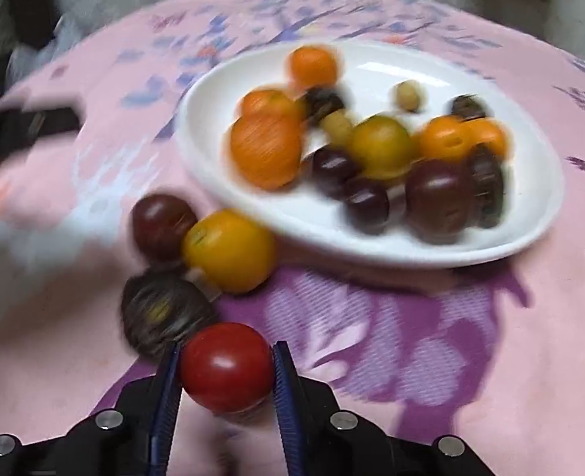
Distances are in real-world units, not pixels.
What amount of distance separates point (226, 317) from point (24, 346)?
11.0 cm

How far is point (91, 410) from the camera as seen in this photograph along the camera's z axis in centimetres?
12.7

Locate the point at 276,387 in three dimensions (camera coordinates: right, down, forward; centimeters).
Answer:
(-0.4, 4.7, 10.9)

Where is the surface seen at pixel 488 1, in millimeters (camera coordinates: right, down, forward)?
(587, -662, 754)

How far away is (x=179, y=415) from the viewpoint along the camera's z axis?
0.426 feet

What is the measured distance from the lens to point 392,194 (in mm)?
172

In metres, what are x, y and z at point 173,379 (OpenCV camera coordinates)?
(-0.033, 0.041, 0.095)

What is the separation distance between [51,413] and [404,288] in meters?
0.176

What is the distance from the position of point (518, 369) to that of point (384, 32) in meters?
0.411

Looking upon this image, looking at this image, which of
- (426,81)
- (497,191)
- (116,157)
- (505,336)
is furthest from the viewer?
(426,81)

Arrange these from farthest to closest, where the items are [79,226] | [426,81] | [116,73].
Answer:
[116,73], [426,81], [79,226]

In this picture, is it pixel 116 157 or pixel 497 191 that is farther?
pixel 116 157

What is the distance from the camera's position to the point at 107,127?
0.278 metres

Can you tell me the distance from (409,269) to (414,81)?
0.656 ft

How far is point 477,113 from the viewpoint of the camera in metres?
0.239

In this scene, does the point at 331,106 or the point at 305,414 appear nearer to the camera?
the point at 305,414

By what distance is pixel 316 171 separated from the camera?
188 millimetres

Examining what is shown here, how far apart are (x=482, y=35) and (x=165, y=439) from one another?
0.623 m

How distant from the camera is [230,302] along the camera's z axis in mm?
166

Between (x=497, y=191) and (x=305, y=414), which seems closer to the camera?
(x=305, y=414)

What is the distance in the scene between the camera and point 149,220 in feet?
0.525

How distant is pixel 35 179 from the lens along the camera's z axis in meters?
0.235

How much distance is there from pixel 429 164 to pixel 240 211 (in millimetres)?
93
